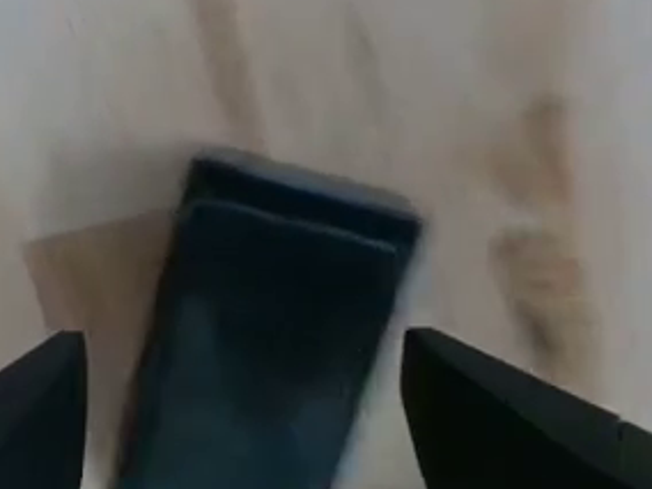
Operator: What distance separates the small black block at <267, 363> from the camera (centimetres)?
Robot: The estimated depth of the small black block at <267, 363> from the camera is 11.1 centimetres.
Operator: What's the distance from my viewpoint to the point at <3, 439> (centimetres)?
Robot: Along the camera's viewing axis, the point at <3, 439> is 6.6 centimetres out.
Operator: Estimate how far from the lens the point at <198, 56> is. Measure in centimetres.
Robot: The point at <198, 56> lies at roughly 11.3 centimetres from the camera.
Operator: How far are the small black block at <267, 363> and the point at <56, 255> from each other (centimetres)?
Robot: In the real scene, the small black block at <267, 363> and the point at <56, 255> are separated by 4.1 centimetres, point to point.
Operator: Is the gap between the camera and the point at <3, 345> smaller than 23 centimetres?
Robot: yes
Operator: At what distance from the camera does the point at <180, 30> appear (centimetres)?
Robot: Measured from the camera, the point at <180, 30> is 11.2 centimetres away.
